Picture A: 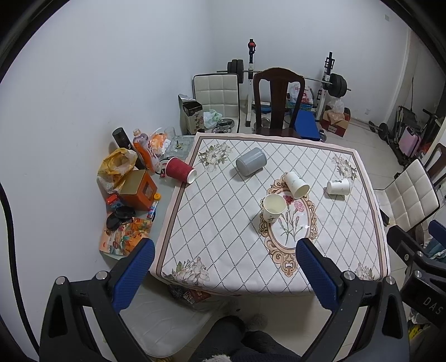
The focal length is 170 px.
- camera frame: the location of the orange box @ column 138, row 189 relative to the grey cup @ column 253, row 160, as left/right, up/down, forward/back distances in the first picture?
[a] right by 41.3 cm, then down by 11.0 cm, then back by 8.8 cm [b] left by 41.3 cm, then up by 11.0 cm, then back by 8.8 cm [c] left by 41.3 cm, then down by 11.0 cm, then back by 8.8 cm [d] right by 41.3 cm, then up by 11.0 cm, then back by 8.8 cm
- c
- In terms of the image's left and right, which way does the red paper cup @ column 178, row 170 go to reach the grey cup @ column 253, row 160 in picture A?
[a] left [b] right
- b
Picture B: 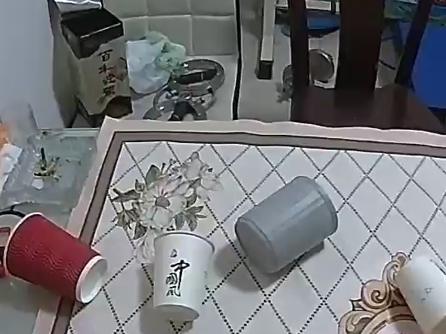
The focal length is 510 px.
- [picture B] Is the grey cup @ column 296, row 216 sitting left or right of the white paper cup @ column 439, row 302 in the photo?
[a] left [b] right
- a
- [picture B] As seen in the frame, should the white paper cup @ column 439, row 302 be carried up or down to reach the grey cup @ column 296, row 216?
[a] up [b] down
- a
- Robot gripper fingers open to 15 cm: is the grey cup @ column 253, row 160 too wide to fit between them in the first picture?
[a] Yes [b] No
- b
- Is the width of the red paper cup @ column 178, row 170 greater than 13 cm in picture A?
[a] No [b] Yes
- a
